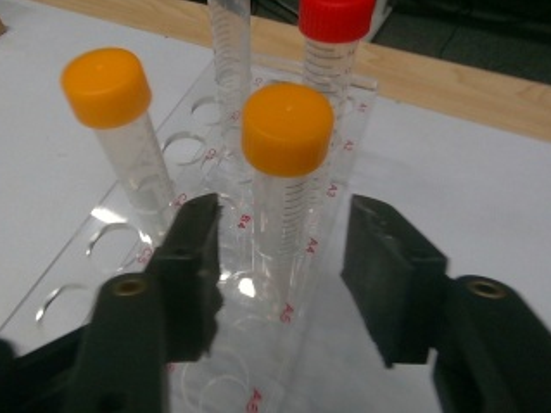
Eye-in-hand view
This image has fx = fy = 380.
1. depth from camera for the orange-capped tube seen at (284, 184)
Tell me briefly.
Measured from the camera, the orange-capped tube seen at (284, 184) is 9.1 cm away.
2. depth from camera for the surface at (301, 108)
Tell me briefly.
Measured from the camera, the surface at (301, 108) is 8.4 cm away.
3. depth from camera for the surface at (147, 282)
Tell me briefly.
Measured from the camera, the surface at (147, 282) is 6.8 cm away.
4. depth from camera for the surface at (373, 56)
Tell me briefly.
Measured from the camera, the surface at (373, 56) is 34.2 cm away.
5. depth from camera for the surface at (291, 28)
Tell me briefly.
Measured from the camera, the surface at (291, 28) is 36.7 cm away.
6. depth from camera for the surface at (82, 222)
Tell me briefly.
Measured from the camera, the surface at (82, 222) is 20.8 cm away.
